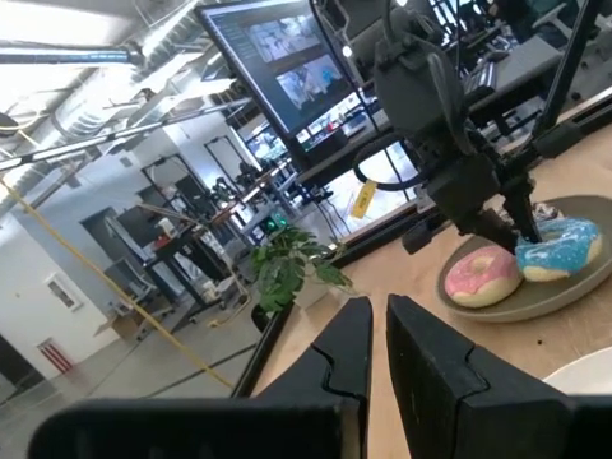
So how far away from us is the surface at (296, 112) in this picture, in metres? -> Approx. 1.195 m.
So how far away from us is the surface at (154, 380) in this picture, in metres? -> Approx. 3.275 m.
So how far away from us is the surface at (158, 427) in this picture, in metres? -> Approx. 0.036 m.
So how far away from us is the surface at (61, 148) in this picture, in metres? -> Approx. 4.236 m.
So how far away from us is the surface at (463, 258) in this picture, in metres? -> Approx. 0.464 m.
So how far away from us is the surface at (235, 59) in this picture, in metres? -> Approx. 1.099 m.
